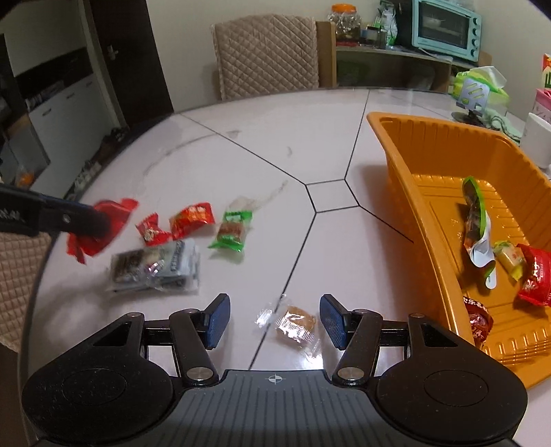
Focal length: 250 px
Question: Which would the camera see as farther away: the green-ended wrapped cake seen at column 231, row 230 or the dark red round sweet seen at column 478, row 321? Return JSON.
Answer: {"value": "green-ended wrapped cake"}

Question: distance camera the white tiled round worktop seen at column 261, row 144
Report lengths in cm. Return JSON.
Answer: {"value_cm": 34.2}

Question: For my depth test, please say which of point column 420, row 330 and the small red wrapped candy seen at column 151, row 231 is the farther object. Return JSON.
Answer: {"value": "small red wrapped candy seen at column 151, row 231"}

Question: How far does the white tiled round worktop seen at column 261, row 144 sit from point column 420, row 330? Report lengths in cm. Return JSON.
Answer: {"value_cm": 32.0}

Question: Report the depth value at point column 253, row 127. Report lengths in cm. Return JSON.
Answer: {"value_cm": 38.5}

